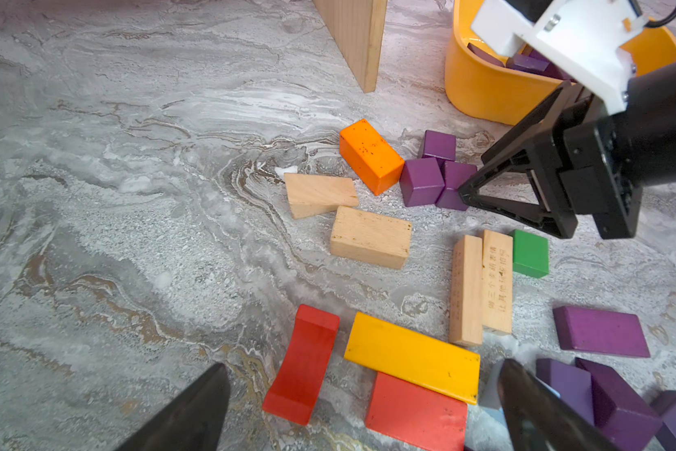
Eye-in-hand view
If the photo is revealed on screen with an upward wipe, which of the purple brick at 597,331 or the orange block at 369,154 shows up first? the purple brick
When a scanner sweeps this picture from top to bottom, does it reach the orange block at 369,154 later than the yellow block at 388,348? no
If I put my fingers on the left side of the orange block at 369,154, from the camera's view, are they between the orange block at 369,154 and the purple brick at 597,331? no
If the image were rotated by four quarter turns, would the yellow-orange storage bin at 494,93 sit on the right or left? right
